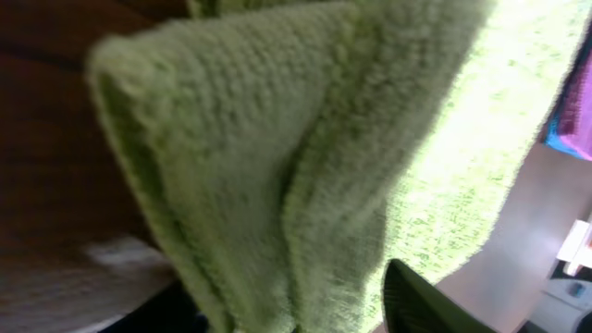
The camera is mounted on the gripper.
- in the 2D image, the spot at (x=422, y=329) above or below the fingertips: Below.
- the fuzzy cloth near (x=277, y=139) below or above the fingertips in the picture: Above.
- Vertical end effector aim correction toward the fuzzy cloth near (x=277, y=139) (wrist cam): Up.
